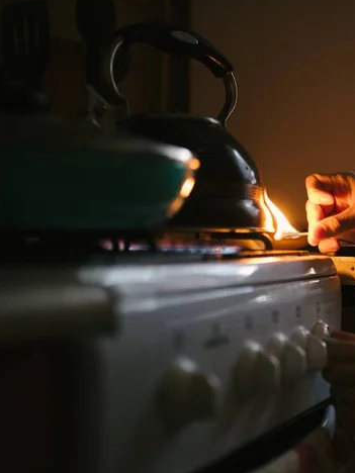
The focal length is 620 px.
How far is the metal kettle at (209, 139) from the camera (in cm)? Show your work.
Endpoints: (153, 22), (207, 228)
Actual span ≈ 25.7 cm
Span in pixels = √((207 − 153)² + (228 − 22)²) = 213 px
Depth = focal length × actual span / span in pixels = 620 × 25.7 / 213 = 74.8 cm
